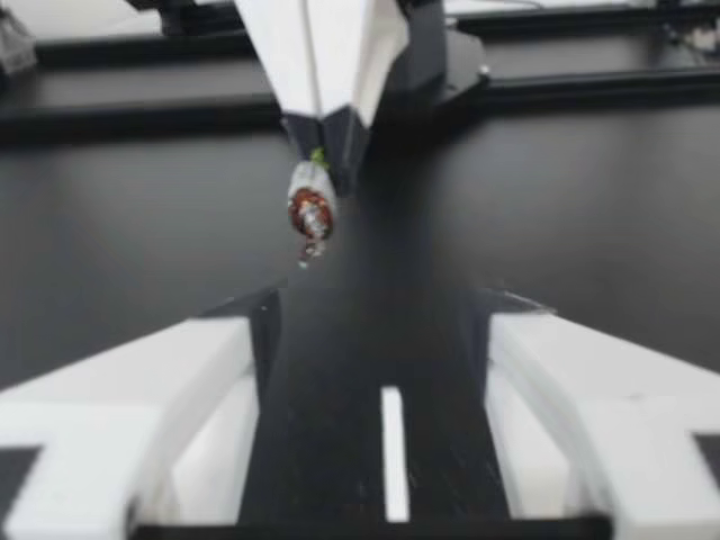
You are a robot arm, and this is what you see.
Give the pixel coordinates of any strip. (389,449)
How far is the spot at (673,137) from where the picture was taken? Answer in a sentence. The estimated depth of the spot at (673,137) from the camera is 0.597 metres.
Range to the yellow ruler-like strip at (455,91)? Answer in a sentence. I can't find the yellow ruler-like strip in this picture.
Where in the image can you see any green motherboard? I can't tell, because I don't see any green motherboard.
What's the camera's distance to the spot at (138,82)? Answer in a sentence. The spot at (138,82) is at a depth of 0.754 metres.
